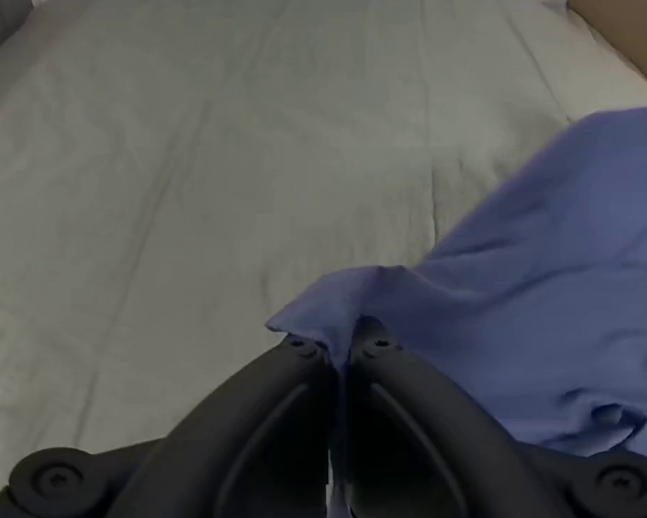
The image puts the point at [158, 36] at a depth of 57.7 centimetres.
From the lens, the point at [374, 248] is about 36.4 centimetres away.
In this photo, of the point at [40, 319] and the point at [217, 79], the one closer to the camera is the point at [40, 319].
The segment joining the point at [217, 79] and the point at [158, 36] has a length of 20.2 centimetres.
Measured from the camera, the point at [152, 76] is 50.6 centimetres away.
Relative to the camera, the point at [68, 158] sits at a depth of 40.8 centimetres.
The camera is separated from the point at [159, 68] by 51.9 centimetres.
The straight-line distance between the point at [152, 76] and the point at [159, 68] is 2.3 centimetres.
